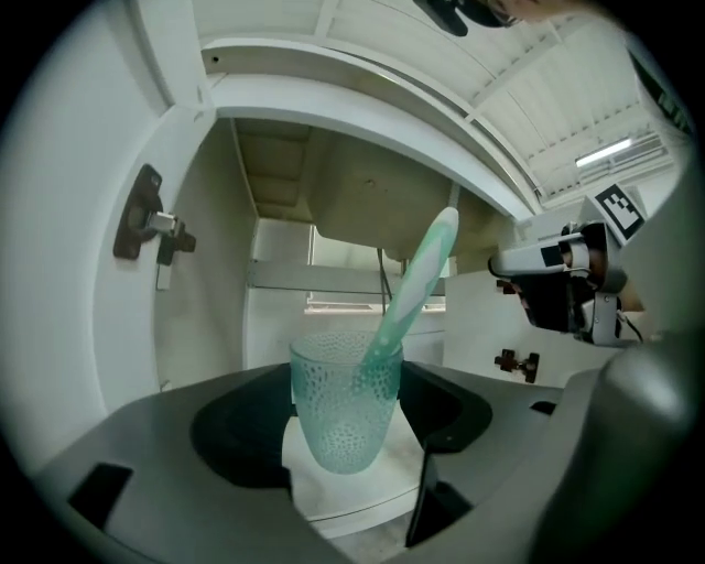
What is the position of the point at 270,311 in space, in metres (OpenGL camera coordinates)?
(-0.263, -0.098, -0.504)

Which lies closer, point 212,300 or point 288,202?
point 212,300

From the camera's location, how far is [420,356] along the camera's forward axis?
71.6cm

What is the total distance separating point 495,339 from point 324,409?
0.430m

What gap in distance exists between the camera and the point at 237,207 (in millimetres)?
295

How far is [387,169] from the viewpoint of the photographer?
21.8cm

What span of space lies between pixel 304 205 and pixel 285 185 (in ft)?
0.310

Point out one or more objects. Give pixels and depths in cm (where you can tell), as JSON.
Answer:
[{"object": "cup", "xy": [344, 408], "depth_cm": 7.1}, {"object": "likely toothbrush", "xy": [416, 286]}]

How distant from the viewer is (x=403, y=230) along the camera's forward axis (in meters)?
0.374

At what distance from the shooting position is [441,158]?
0.179 m

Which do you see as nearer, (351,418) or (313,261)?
(351,418)

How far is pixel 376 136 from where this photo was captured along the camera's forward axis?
14.8 centimetres

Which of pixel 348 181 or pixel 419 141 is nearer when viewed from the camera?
pixel 419 141

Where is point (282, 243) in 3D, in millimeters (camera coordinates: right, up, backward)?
(-234, 126, -534)

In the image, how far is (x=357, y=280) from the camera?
22.74 inches

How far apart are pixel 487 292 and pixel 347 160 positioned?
423 mm

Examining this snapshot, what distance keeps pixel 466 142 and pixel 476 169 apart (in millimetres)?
52

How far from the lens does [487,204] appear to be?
0.275 meters
